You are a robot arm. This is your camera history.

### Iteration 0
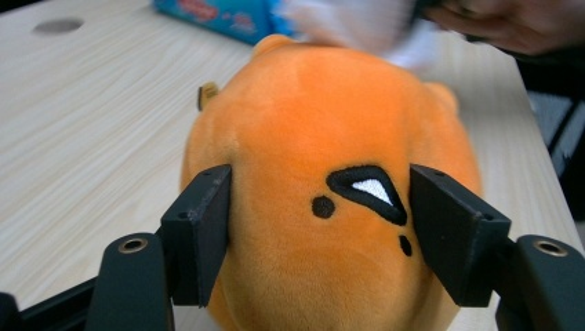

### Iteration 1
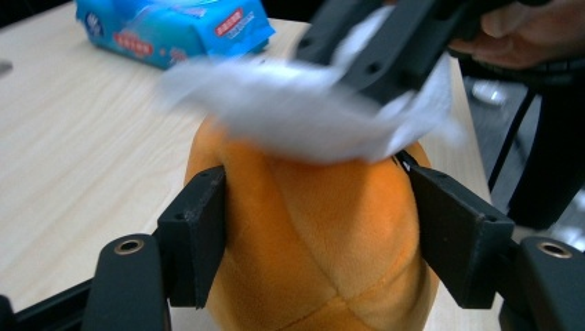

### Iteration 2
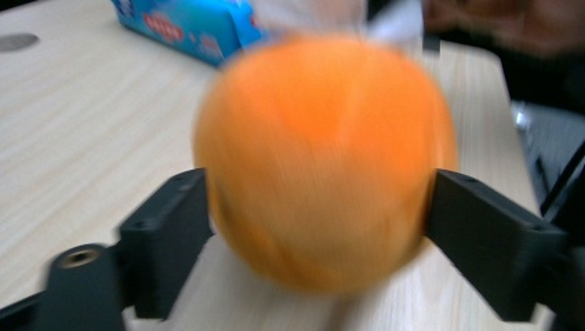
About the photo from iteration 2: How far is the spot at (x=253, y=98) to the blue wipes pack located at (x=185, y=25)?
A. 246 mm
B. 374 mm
A. 246 mm
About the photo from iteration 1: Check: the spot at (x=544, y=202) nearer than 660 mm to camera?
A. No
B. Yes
B. Yes
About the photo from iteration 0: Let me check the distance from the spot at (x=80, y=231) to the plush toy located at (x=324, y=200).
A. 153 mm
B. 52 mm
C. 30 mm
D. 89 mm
A. 153 mm
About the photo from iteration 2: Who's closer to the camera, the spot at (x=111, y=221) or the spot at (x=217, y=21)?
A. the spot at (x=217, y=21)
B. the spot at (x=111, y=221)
B. the spot at (x=111, y=221)
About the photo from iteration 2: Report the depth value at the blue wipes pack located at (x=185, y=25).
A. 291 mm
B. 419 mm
A. 291 mm
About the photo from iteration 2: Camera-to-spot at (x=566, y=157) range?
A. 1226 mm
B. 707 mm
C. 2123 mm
A. 1226 mm
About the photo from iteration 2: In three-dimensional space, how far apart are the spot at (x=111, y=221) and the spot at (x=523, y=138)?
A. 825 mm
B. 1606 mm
B. 1606 mm
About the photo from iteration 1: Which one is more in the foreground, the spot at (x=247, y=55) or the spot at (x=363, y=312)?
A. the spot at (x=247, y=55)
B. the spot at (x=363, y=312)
B. the spot at (x=363, y=312)
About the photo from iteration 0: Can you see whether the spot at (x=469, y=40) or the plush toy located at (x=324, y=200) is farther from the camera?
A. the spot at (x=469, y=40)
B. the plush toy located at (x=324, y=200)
A. the spot at (x=469, y=40)
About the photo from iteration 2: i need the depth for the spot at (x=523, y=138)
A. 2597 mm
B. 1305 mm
B. 1305 mm
